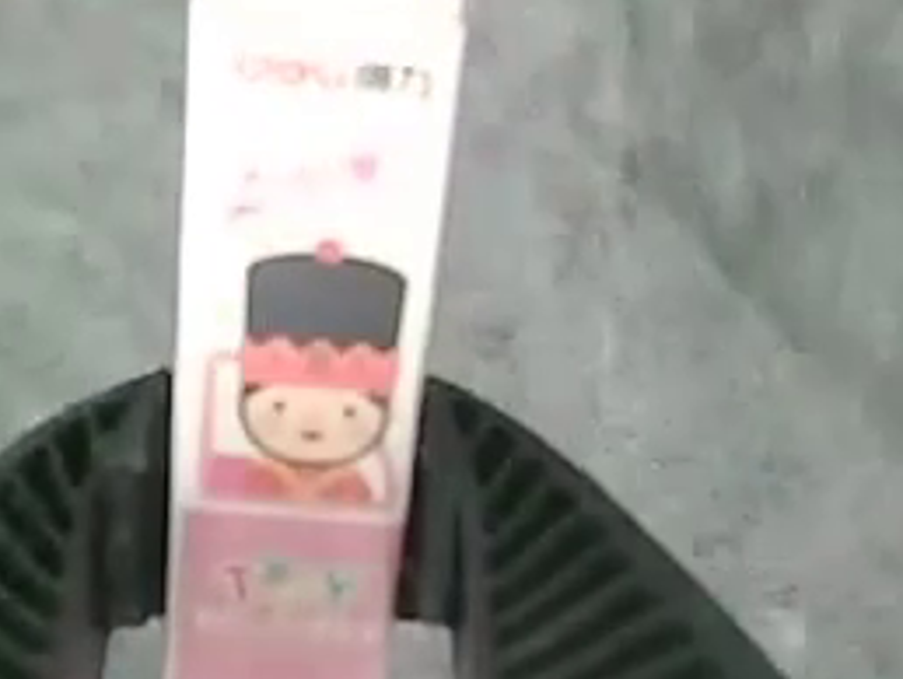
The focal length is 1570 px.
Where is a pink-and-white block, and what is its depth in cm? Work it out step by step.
Position in the image: (320, 180)
Opposite edges: (178, 263), (433, 283)
Apparent size = sqrt((433 - 178)^2 + (283 - 263)^2) = 256 px
Actual size: about 1.8 cm
Distance from the camera = focal length * actual size / apparent size = 1570 * 1.8 / 256 = 11.0 cm
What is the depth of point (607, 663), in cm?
9.9
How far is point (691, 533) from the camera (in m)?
0.250
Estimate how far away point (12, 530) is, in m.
0.109
